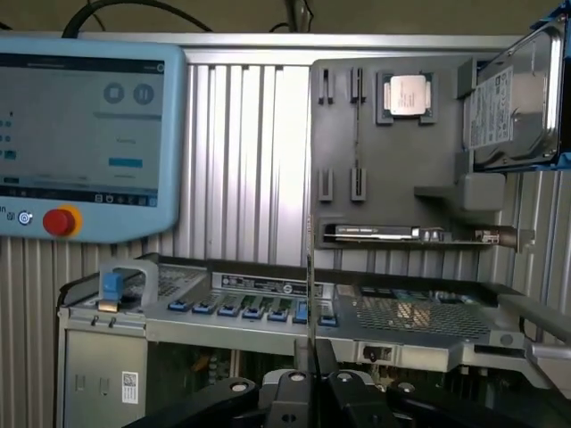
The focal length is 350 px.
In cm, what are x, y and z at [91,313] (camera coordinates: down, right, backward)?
(7.4, -15.0, -27.0)

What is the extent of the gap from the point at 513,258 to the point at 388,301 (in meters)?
0.170

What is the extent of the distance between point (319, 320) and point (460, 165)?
234mm

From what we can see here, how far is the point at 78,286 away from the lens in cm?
28.4

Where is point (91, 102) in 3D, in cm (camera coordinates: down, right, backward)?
(-13.1, -22.0, -39.5)

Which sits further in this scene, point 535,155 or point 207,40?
point 207,40

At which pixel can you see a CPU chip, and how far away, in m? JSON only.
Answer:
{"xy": [408, 94], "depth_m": 0.378}

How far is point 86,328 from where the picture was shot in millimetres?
268

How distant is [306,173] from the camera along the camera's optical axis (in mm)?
415

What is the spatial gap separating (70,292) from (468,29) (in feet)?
4.556

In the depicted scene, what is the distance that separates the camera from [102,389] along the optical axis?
0.274 metres

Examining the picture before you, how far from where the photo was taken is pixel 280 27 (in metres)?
1.224

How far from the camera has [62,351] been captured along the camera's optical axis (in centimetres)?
27.3

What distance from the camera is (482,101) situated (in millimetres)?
341

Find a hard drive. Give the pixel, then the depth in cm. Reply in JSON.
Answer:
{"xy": [517, 102], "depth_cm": 28.3}

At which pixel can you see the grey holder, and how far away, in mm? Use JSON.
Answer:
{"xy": [393, 170], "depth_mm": 400}

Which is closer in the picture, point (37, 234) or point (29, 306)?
point (37, 234)

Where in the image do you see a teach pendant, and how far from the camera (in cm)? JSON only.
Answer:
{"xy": [85, 134], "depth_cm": 39.9}

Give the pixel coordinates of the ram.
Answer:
[310,268]

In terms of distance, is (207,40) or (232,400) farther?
(207,40)

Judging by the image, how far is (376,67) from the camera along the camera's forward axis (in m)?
0.389

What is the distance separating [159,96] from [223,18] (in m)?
1.015
